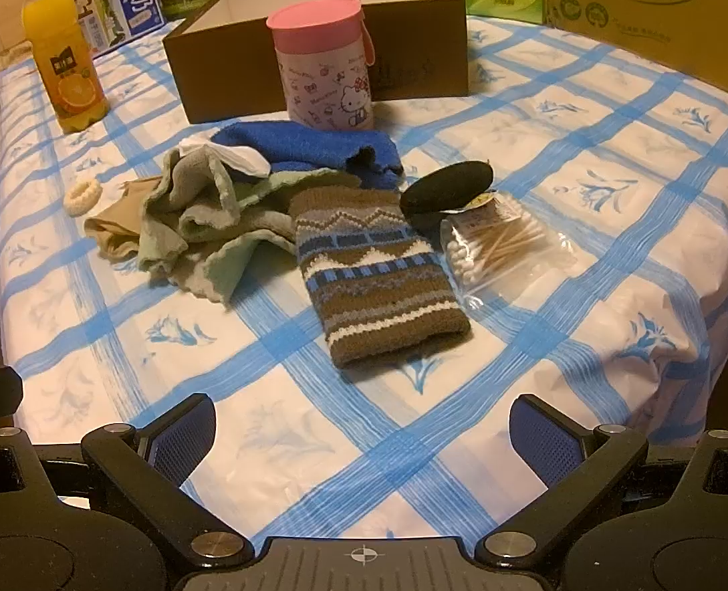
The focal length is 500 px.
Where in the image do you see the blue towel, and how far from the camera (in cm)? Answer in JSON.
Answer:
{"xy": [311, 150], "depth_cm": 38.9}

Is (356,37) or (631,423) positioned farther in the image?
(356,37)

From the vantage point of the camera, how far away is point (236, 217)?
332 mm

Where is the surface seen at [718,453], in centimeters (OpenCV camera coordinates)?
(6.4, 2.9, 7.0)

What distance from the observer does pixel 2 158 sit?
0.67 metres

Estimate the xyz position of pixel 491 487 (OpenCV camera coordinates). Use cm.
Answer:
(6.4, 9.7, 23.4)

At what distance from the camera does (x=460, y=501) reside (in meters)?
0.23

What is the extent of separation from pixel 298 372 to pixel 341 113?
0.27m

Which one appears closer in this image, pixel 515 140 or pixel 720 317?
pixel 720 317

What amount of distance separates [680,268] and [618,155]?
0.15 meters

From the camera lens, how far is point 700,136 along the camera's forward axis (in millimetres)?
421

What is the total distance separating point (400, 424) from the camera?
10.57 inches

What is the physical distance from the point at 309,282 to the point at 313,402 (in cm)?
7.8

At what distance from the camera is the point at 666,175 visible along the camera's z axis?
37.7 cm

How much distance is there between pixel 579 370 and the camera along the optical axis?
0.882ft

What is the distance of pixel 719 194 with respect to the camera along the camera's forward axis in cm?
34.3

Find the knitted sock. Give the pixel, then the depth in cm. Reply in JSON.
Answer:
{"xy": [375, 267], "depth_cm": 32.9}

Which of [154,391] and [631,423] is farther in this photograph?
[154,391]

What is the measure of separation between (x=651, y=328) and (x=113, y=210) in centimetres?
44.7
